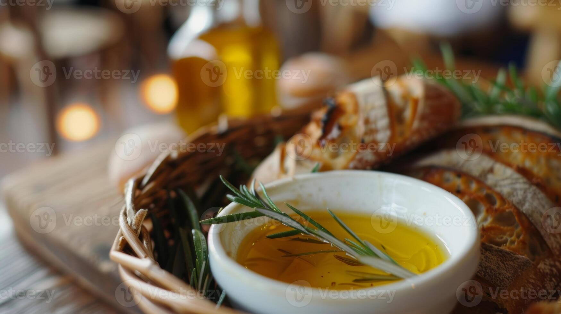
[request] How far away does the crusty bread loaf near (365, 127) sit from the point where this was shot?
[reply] 11.7 inches
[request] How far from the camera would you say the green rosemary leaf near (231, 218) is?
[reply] 9.5 inches
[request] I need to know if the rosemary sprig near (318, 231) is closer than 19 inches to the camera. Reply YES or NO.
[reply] YES
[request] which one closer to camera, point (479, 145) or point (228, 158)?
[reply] point (479, 145)
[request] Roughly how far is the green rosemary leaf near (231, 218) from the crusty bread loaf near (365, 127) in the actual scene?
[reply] 3.5 inches
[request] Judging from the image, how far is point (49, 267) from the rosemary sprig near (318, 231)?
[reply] 6.3 inches
